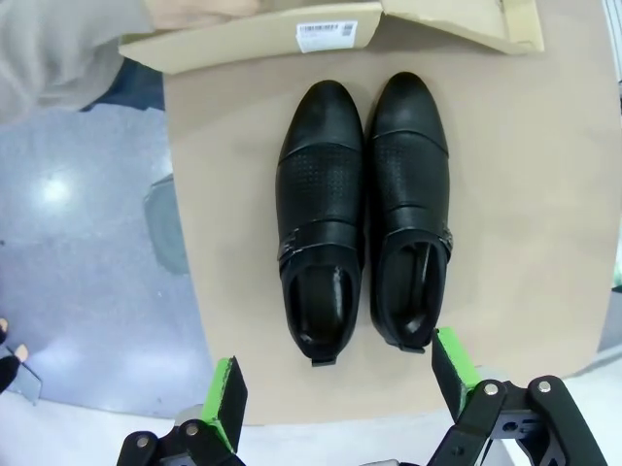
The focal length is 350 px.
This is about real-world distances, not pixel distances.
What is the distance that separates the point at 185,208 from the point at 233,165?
2.98 inches

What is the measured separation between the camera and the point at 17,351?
5.108 feet

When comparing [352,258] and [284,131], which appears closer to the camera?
[352,258]

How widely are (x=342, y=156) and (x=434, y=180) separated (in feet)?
0.297

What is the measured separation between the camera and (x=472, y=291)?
40.5cm

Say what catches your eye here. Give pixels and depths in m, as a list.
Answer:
- shoes (360, 218): 0.314 m
- box (254, 40): 0.276 m

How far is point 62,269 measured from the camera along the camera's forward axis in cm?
140.4

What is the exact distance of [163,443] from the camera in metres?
0.084

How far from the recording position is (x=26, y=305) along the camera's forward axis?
58.15 inches

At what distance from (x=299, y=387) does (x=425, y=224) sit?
0.283 m

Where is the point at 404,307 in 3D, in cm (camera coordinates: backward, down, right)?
(-33.5, 6.7, 9.0)

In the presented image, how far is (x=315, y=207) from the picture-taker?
0.313 m

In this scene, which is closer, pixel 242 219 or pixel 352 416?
pixel 242 219

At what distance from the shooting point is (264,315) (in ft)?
1.362

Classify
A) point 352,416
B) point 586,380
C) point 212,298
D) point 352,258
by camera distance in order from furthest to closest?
point 586,380 → point 352,416 → point 212,298 → point 352,258

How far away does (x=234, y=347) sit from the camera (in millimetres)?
428

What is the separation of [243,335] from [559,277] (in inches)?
16.91

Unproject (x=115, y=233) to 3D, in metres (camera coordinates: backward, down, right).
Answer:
(-1.344, -0.024, -0.844)
